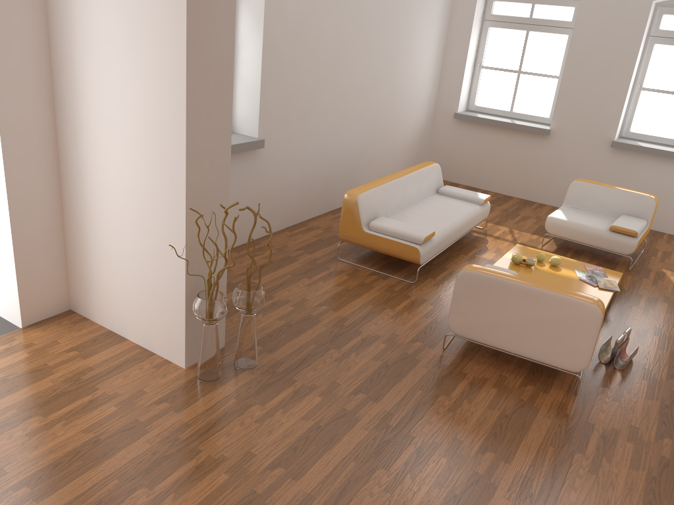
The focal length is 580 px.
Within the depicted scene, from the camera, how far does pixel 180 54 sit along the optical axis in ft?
9.53

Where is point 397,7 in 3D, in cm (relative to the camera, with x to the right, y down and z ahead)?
(70, -284, 675)

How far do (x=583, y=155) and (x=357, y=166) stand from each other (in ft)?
9.92

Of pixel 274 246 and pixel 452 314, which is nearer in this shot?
pixel 452 314

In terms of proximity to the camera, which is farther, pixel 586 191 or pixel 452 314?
pixel 586 191

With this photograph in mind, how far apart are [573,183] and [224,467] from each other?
528 centimetres

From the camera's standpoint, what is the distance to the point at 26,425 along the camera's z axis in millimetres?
2964

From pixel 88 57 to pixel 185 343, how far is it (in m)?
1.73

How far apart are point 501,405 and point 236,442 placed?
1609mm

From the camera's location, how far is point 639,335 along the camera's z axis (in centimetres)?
459

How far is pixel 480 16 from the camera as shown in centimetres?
802

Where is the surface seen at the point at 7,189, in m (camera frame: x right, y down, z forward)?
(-1.96, -0.37, 3.47)

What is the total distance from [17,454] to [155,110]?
6.02 feet

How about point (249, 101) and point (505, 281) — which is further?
point (249, 101)

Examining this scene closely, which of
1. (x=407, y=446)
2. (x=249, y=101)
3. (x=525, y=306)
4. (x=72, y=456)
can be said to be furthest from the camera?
(x=249, y=101)

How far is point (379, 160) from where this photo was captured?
745cm

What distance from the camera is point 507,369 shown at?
3.93 metres

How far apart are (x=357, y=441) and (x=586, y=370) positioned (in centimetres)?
187

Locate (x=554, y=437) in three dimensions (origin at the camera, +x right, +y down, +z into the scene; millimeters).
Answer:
(1231, 1049, 3303)

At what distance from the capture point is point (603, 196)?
6423 millimetres

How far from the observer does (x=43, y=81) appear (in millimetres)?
3463

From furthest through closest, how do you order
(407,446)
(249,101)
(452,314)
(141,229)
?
(249,101), (452,314), (141,229), (407,446)

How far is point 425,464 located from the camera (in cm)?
299
